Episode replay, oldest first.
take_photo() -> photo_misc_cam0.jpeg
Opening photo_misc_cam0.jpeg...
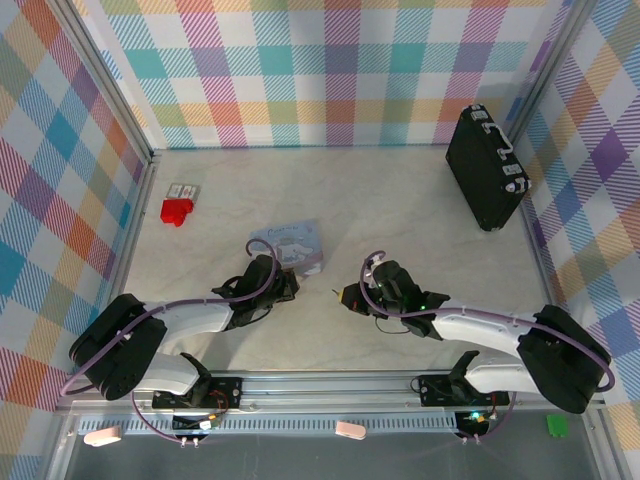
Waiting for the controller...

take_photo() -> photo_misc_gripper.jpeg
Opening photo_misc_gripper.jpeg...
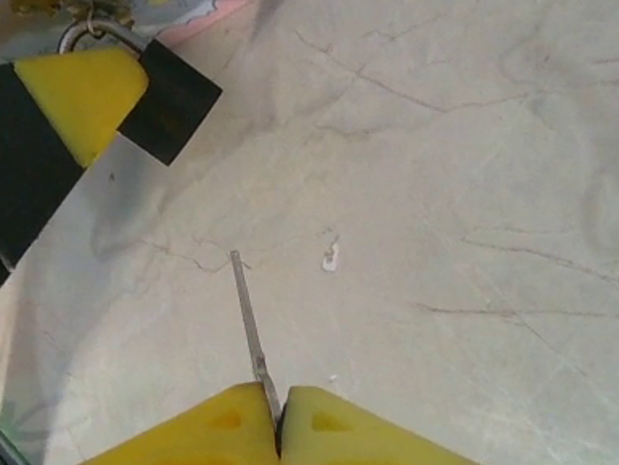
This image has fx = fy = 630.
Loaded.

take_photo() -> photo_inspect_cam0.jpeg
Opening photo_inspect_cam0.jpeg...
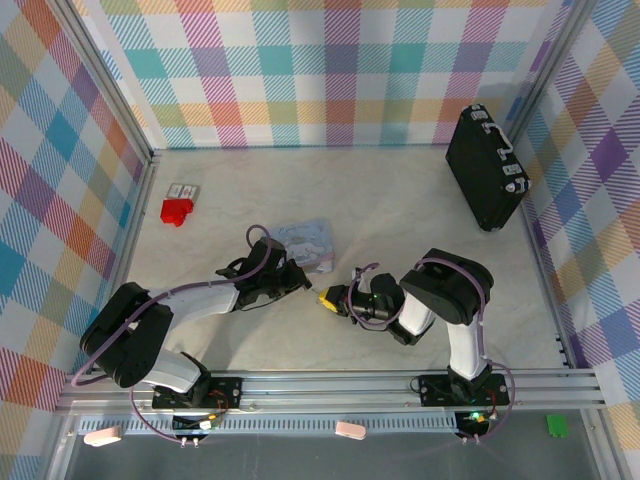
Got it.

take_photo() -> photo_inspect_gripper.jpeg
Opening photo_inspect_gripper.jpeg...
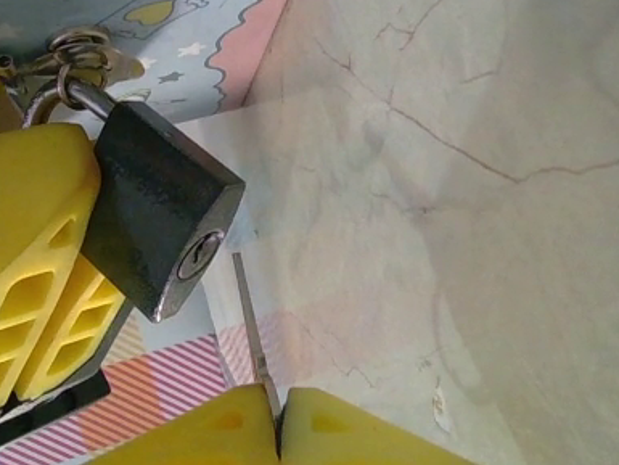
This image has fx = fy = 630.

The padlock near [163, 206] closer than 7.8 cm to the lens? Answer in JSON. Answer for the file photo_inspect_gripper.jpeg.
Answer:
{"estimate": false}
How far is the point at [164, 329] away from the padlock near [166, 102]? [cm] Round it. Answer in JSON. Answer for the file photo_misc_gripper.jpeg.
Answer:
{"estimate_cm": 10}
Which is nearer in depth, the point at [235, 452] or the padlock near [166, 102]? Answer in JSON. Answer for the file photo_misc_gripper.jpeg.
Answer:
{"estimate": "point at [235, 452]"}
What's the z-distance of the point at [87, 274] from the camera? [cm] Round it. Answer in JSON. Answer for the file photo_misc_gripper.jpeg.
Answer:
{"estimate_cm": 30}
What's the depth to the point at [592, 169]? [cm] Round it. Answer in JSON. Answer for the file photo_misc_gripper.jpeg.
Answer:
{"estimate_cm": 13}
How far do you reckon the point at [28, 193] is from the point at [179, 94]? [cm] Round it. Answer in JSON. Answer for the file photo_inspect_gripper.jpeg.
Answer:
{"estimate_cm": 7}
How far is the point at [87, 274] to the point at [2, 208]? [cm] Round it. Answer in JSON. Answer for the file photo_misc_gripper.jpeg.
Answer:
{"estimate_cm": 14}
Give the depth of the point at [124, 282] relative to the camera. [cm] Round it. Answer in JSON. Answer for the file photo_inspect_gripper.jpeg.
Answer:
{"estimate_cm": 12}
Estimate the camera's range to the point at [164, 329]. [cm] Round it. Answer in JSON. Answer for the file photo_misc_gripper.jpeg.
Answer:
{"estimate_cm": 25}
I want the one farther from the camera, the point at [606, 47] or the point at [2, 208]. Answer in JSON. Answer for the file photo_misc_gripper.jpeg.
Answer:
{"estimate": "point at [2, 208]"}
